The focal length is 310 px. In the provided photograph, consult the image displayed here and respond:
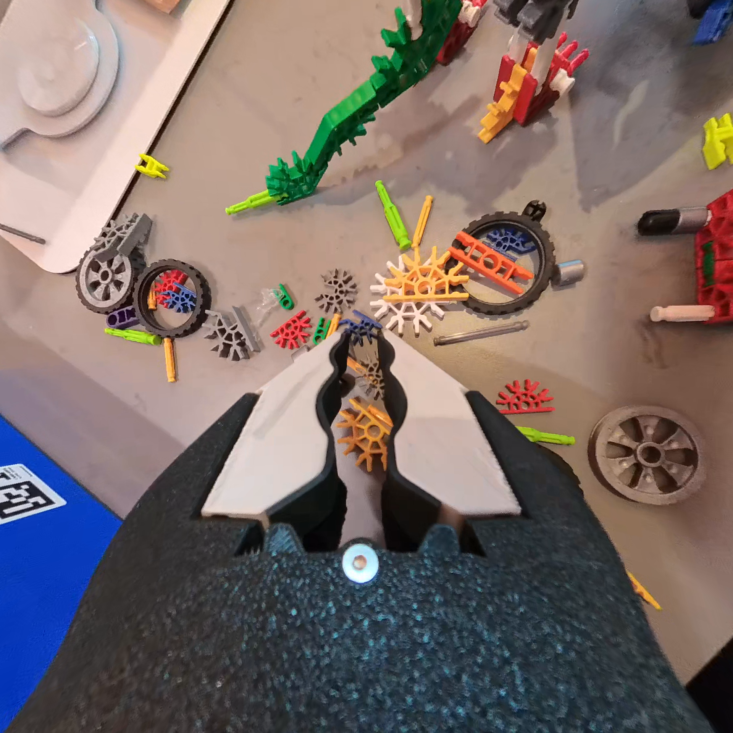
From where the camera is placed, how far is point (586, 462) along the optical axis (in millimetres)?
132

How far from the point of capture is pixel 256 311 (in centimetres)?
16.9

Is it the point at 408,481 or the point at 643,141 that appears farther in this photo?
the point at 643,141

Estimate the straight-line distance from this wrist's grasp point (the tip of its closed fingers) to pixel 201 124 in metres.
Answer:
0.164

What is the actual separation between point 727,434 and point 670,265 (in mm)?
71

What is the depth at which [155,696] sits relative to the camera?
38 mm

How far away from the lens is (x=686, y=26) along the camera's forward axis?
131mm

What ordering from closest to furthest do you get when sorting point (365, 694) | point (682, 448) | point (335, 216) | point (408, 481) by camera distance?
point (365, 694)
point (408, 481)
point (682, 448)
point (335, 216)

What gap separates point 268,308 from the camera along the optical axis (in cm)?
16.4

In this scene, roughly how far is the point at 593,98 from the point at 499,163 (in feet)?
0.153

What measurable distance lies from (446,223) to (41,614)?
236 millimetres

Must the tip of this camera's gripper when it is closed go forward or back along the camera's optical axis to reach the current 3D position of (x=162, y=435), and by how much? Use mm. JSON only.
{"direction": "forward", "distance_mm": 26}

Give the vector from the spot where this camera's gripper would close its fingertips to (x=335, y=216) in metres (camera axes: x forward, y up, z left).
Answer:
(0.011, 0.064, 0.017)

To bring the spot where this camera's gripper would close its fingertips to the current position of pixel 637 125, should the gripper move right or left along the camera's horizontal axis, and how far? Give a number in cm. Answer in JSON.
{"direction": "right", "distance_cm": 11.8}

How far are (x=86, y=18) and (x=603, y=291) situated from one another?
344 millimetres

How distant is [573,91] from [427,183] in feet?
0.243

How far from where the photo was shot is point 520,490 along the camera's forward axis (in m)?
0.067

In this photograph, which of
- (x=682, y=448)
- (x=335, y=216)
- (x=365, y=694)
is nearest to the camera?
(x=365, y=694)

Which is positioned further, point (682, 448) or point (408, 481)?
point (682, 448)

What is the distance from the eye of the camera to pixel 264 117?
17.4 cm

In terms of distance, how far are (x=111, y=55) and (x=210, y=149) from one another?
0.302ft

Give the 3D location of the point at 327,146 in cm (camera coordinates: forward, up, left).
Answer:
(13.5, 9.6, 1.7)

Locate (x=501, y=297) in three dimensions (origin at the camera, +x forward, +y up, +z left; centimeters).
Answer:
(14.2, 3.2, -6.2)

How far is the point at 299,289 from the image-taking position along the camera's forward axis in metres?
0.164

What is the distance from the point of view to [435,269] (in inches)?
5.38

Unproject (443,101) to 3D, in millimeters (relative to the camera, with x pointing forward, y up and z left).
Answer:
(153, 132, -38)
